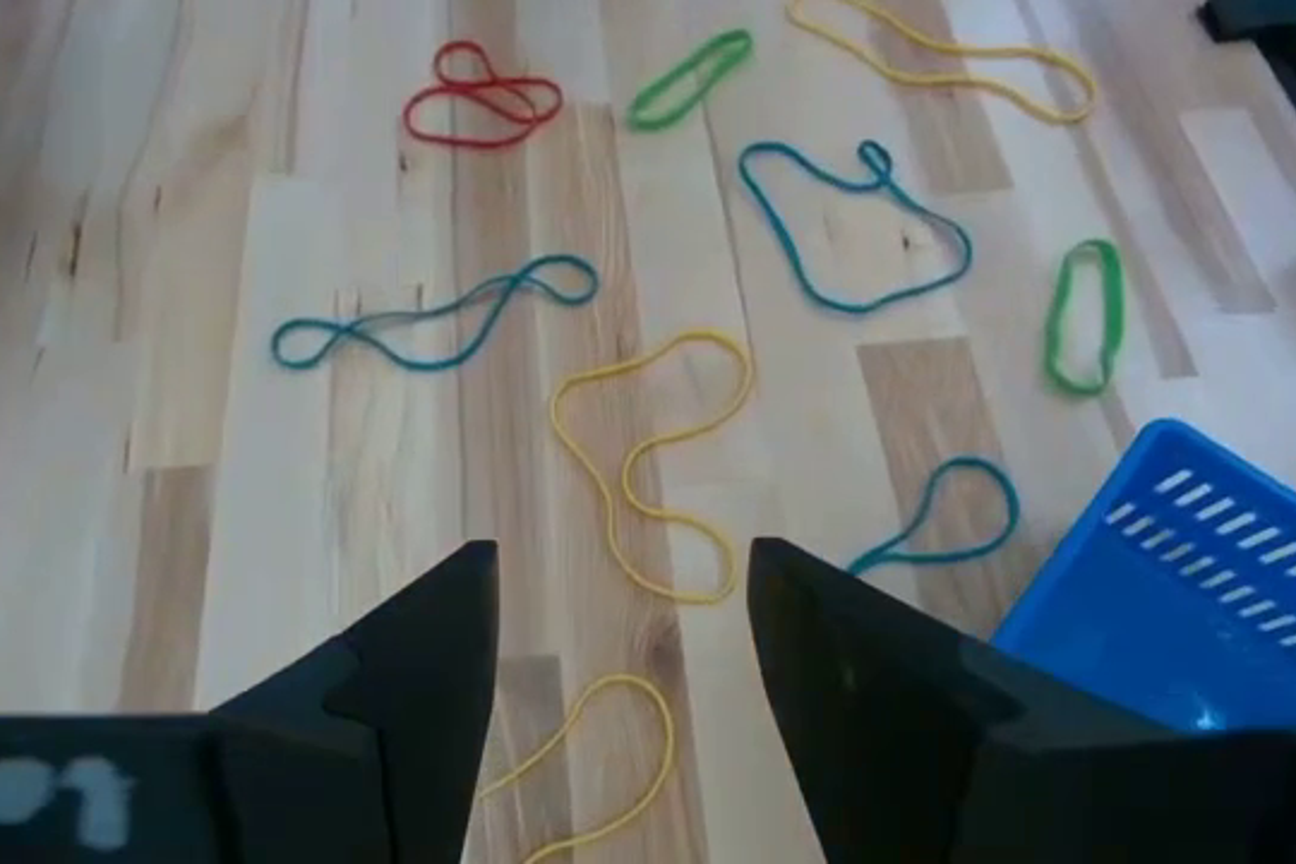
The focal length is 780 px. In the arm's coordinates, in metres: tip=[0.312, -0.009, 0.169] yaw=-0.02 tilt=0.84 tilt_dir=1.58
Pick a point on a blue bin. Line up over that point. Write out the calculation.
Blue bin: at (1165, 615)
Spot straight below the gripper: (610, 736)
Gap right in the picture ≈ 0.195 m
Gap up in the picture ≈ 0.037 m
Picture right, in the arm's axes = (cos(yaw), sin(yaw)) = (cos(-0.02), sin(-0.02)) = (1.000, -0.020)
Picture up, in the arm's axes = (-sin(yaw), cos(yaw)) = (0.020, 1.000)
Move = gap right × picture right + gap up × picture up = 0.195 × (1.000, -0.020) + 0.037 × (0.020, 1.000) = (0.196, 0.033) m
New position = tip + move = (0.312, -0.009) + (0.196, 0.033) = (0.508, 0.024) m
Length of the move = √(0.196² + 0.033²) = 0.199 m
Already lined up (within 0.02 m)? 0.199 ≥ 0.02, so no
